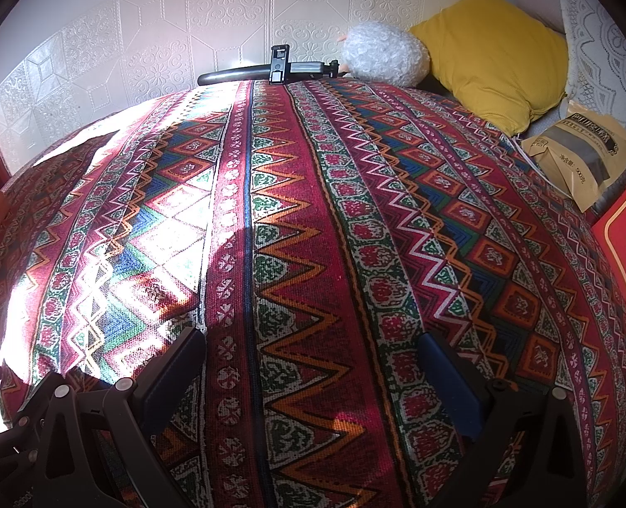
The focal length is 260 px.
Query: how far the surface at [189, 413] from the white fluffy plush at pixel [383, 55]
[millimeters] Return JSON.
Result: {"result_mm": 555}
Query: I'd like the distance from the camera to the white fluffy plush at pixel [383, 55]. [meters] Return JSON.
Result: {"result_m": 0.361}
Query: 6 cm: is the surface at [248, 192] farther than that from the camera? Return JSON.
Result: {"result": true}
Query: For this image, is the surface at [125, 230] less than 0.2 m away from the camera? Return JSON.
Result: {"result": true}
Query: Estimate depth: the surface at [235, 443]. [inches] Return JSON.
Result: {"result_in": 3.2}
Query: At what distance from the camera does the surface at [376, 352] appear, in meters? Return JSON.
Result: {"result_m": 0.103}
